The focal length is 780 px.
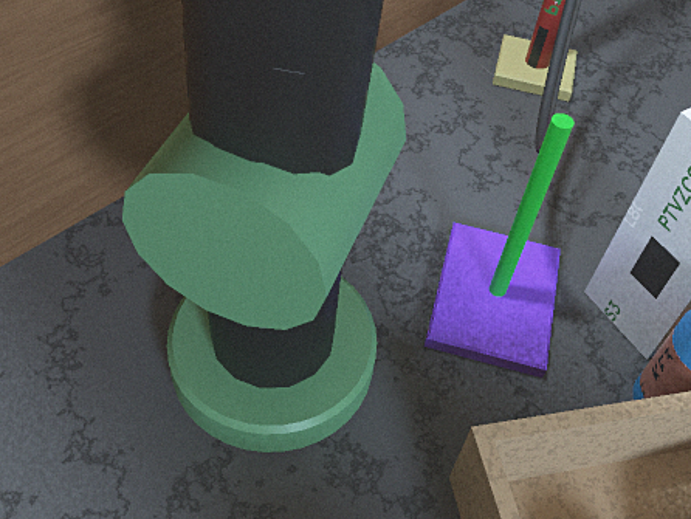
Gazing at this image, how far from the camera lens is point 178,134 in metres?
0.369

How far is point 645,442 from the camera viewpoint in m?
0.509

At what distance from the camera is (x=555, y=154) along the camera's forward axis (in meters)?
0.471

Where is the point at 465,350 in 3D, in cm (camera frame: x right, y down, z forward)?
(8.7, 6.6, 56.5)

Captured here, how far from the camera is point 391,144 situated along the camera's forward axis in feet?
1.354

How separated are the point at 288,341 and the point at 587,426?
185mm

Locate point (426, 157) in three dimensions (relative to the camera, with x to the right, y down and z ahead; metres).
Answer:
(0.073, -0.092, 0.698)

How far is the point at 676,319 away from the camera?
541 mm

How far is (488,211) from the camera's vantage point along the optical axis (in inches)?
26.14

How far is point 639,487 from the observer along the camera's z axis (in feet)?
1.705

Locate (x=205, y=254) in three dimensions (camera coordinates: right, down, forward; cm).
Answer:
(-6.8, -0.2, 38.0)

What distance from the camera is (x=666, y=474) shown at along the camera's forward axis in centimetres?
52.6

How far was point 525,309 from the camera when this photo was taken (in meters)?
0.586
